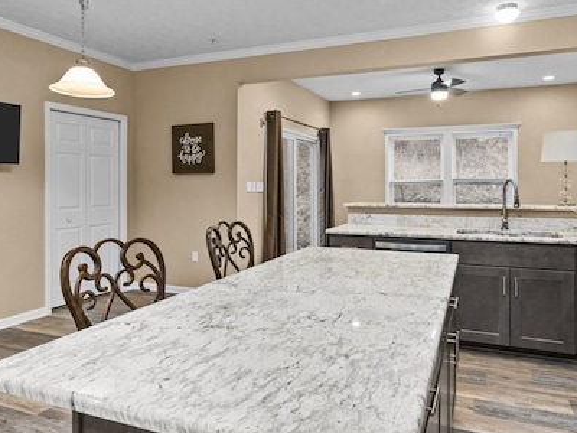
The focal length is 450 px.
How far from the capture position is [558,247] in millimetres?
3048

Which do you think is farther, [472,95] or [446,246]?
[472,95]

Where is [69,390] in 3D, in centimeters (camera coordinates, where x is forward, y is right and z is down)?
(88, -40, 32)

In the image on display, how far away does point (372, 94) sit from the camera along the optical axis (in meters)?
6.70

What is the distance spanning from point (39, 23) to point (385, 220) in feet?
11.5

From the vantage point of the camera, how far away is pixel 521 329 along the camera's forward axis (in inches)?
125

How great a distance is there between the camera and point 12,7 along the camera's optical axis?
3.69 metres

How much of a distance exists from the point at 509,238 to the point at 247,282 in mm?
2223

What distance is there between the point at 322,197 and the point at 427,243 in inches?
135

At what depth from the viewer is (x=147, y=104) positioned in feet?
17.3

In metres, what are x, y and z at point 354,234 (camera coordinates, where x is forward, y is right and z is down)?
(3.68, 0.54, 0.14)

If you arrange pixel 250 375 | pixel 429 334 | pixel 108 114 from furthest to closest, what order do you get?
pixel 108 114, pixel 429 334, pixel 250 375

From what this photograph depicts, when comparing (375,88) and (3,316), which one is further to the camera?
(375,88)

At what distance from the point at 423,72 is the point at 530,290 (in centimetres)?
318

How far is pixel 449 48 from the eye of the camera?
378 centimetres

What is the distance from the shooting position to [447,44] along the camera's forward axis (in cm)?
379

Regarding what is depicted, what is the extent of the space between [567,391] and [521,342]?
0.52 metres

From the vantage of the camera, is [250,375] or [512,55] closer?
[250,375]

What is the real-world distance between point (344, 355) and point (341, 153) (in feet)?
21.4

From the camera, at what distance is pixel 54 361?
103 cm

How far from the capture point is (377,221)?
414 centimetres

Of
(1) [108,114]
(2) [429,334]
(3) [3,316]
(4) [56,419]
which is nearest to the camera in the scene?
(2) [429,334]

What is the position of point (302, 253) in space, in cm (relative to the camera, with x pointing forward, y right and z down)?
(249, 8, 20)
